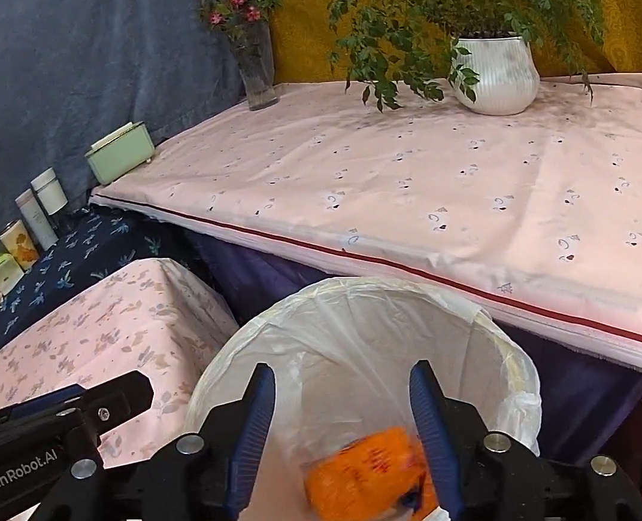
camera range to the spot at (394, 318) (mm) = 331
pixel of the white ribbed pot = (499, 75)
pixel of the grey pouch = no grey pouch visible
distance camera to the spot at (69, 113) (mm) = 855
